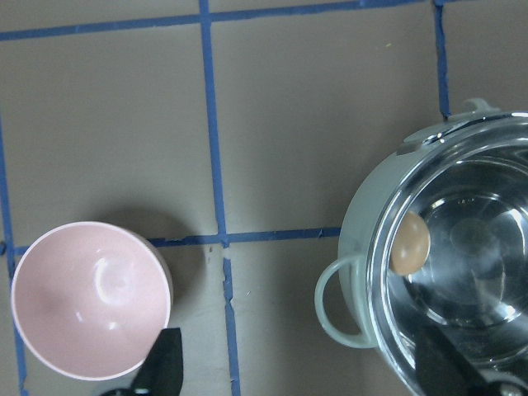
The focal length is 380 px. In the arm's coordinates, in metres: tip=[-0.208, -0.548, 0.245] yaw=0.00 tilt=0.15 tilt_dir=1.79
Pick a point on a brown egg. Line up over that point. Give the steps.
Brown egg: at (409, 251)
Spot straight below the gripper: (287, 260)
Offset right in the picture ≈ 0.102 m
Offset up in the picture ≈ 0.016 m
Picture right, in the arm's axes = (cos(yaw), sin(yaw)) = (cos(0.00), sin(0.00)) = (1.000, 0.000)
Picture up, in the arm's axes = (-sin(yaw), cos(yaw)) = (0.000, 1.000)
Move = offset right × picture right + offset up × picture up = 0.102 × (1.000, 0.000) + 0.016 × (0.000, 1.000) = (0.102, 0.016) m
New position = tip + move = (-0.208, -0.548) + (0.102, 0.016) = (-0.106, -0.532) m
Length of the move = √(0.102² + 0.016²) = 0.103 m
Lined up already (within 0.02 m)? 0.103 ≥ 0.02, so no
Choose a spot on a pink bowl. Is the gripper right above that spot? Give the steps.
Pink bowl: at (92, 289)
Spot straight below the gripper: (287, 260)
Offset right in the picture ≈ -0.210 m
Offset up in the picture ≈ -0.027 m
Picture right, in the arm's axes = (cos(yaw), sin(yaw)) = (cos(0.00), sin(0.00)) = (1.000, 0.000)
Picture up, in the arm's axes = (-sin(yaw), cos(yaw)) = (0.000, 1.000)
Move = offset right × picture right + offset up × picture up = -0.210 × (1.000, 0.000) + (-0.027) × (0.000, 1.000) = (-0.210, -0.027) m
New position = tip + move = (-0.208, -0.548) + (-0.210, -0.027) = (-0.418, -0.575) m
Length of the move = √((-0.210)² + (-0.027)²) = 0.212 m
Lined up (within 0.02 m)? 0.212 ≥ 0.02, so no
